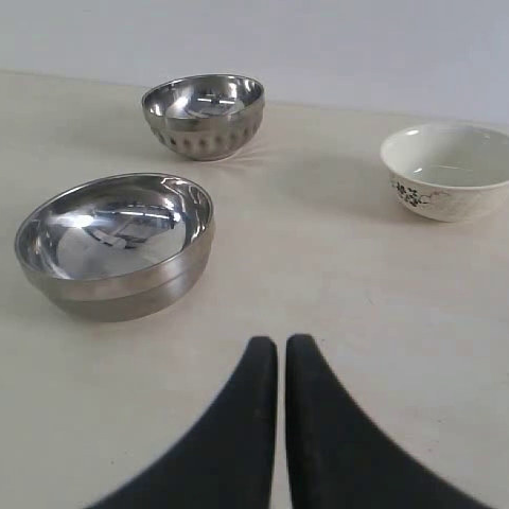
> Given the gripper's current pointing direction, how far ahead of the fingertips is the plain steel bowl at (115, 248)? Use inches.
About 11.5 in along the axis.
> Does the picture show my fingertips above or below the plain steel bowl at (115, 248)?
The fingertips appear below the plain steel bowl at (115, 248) in the picture.
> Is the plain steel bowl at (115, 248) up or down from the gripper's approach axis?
Go down.
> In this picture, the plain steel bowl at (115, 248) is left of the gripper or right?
I'd say left.
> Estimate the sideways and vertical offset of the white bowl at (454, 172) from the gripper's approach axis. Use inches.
The gripper should go 6.8 in right and 2.0 in down.
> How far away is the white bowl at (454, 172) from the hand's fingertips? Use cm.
About 43.8 cm.
